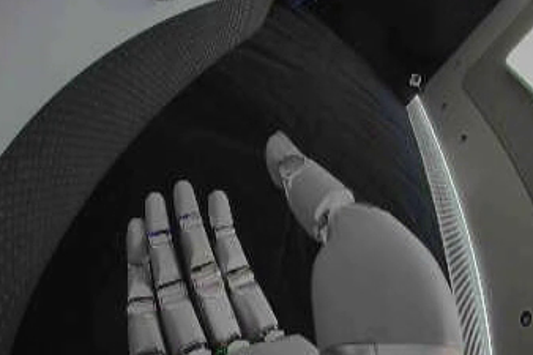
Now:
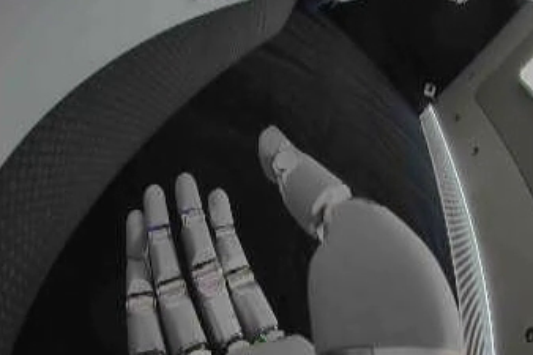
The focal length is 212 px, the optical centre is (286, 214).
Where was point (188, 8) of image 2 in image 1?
[150, 14]
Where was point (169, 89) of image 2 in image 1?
[137, 101]
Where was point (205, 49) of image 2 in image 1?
[176, 55]
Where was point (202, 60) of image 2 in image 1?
[173, 67]
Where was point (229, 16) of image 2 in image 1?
[200, 17]
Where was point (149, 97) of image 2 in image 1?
[114, 113]
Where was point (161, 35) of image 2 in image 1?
[121, 46]
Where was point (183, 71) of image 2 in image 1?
[152, 81]
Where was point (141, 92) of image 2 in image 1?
[104, 110]
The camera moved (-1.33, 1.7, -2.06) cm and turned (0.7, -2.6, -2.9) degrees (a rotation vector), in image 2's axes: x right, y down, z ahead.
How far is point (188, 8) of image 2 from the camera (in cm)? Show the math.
Match in image 1: (150, 14)
Lens distortion: too large to triangulate
Depth by eye ≈ 18.2 cm
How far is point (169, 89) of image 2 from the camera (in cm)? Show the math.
Match in image 1: (137, 101)
Lens distortion: too large to triangulate
Depth by eye ≈ 25.1 cm
